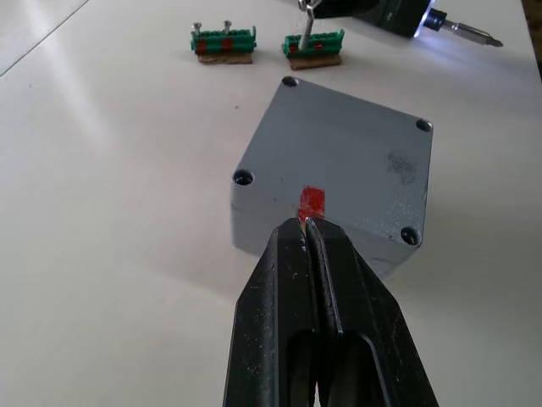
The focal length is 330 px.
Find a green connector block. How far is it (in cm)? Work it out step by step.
Pixel: (326, 42)
Edge pixels: (312, 34), (315, 55)
Size in pixels = sqrt((315 - 312)^2 + (55 - 34)^2) = 21 px
Real size ≈ 1.6 cm
Distance from the camera = focal length * real size / size in pixels = 330 * 1.6 / 21 = 25.1 cm
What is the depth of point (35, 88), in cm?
22.2
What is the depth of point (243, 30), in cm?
25.0
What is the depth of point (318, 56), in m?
0.26
